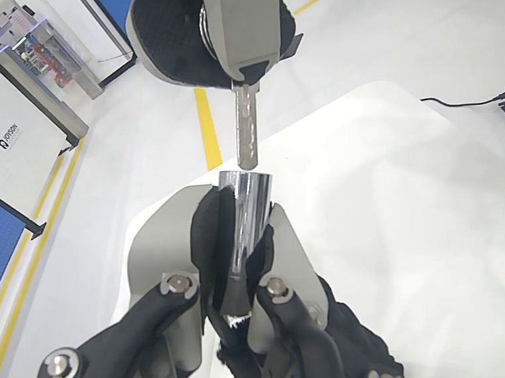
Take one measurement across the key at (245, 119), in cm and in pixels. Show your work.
Actual size ≈ 3.0 cm
Edge pixels: (245, 85), (247, 170)
Size in the image = sqrt((247 - 245)^2 + (170 - 85)^2) = 85 px
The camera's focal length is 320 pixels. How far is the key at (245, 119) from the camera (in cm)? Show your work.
Depth = focal length * actual size / size in the image = 320 * 3.0 / 85 = 11.3 cm
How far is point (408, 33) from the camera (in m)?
1.654
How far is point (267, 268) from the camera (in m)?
0.099
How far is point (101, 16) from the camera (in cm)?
439.5
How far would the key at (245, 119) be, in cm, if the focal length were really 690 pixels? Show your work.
Depth = focal length * actual size / size in the image = 690 * 3.0 / 85 = 24.4 cm
